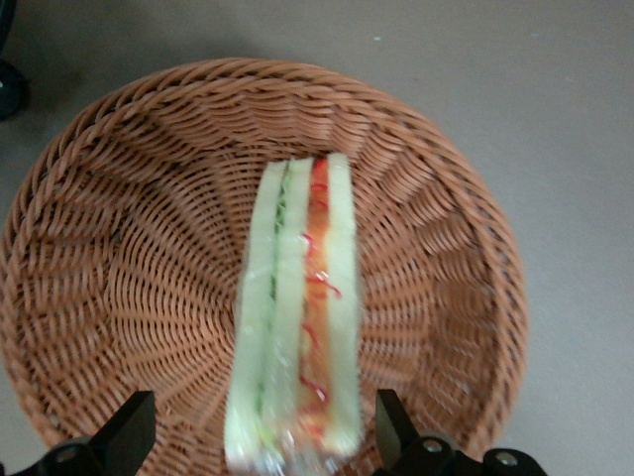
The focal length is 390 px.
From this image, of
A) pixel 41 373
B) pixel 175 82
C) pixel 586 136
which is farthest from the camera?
pixel 586 136

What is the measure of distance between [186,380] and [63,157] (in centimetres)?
15.1

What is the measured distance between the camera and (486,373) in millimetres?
216

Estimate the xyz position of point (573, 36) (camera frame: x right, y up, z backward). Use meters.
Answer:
(0.146, 0.119, -0.220)

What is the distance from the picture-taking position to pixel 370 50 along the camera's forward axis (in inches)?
8.91

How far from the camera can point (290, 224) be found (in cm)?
18.5

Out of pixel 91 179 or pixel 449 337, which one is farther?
pixel 449 337

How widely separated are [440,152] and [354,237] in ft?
0.202

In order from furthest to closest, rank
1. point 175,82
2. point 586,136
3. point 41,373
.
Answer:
point 586,136, point 41,373, point 175,82

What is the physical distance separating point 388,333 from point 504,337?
6.9cm

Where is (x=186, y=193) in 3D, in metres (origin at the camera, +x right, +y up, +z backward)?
(-0.083, 0.031, -0.241)

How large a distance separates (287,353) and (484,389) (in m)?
0.125

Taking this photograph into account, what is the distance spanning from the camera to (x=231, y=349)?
26.0 cm

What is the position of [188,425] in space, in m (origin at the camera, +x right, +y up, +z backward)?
(-0.085, -0.118, -0.248)

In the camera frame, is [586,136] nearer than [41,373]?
No

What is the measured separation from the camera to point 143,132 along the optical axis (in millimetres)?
206

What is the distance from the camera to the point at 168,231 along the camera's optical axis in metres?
0.244

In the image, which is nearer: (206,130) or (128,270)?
(206,130)

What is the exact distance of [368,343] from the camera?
249 millimetres

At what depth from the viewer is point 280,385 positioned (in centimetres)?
16.0

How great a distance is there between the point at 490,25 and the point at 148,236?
24.2cm

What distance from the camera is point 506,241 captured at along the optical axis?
0.200 m
